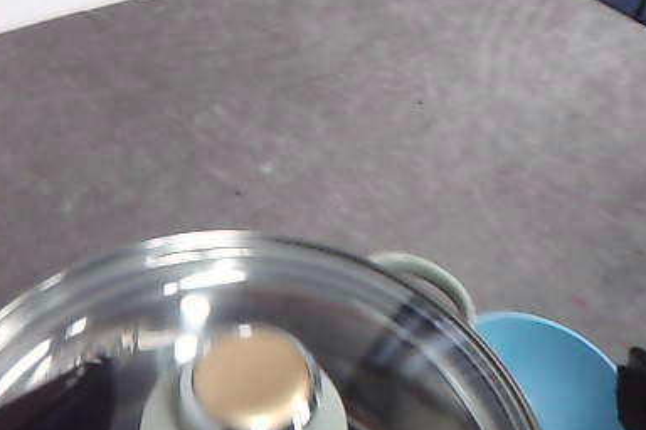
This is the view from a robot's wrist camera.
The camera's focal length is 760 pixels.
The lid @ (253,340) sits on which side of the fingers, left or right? left
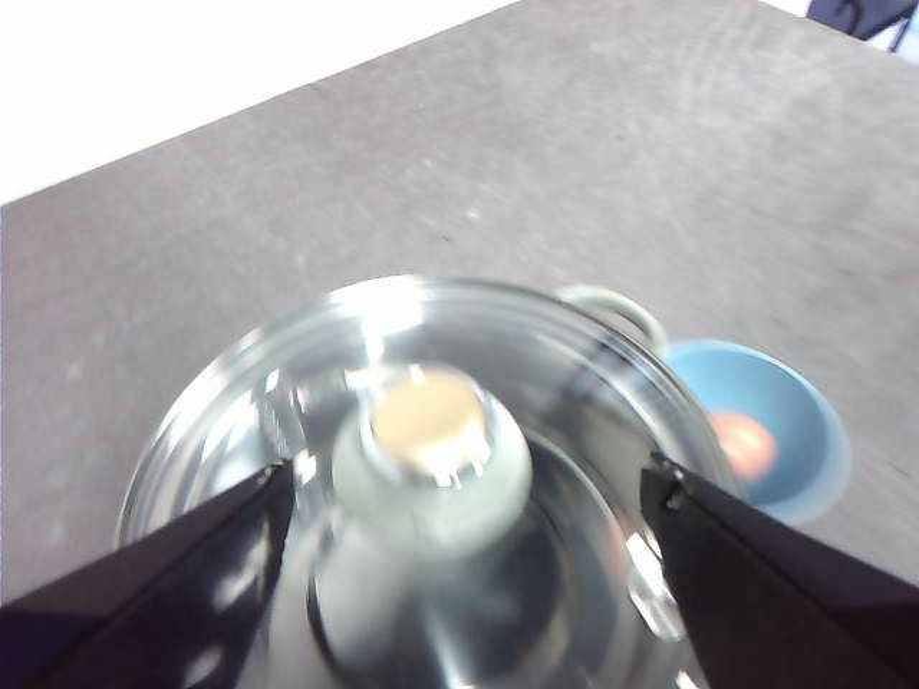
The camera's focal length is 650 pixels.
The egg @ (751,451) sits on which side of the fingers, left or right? right
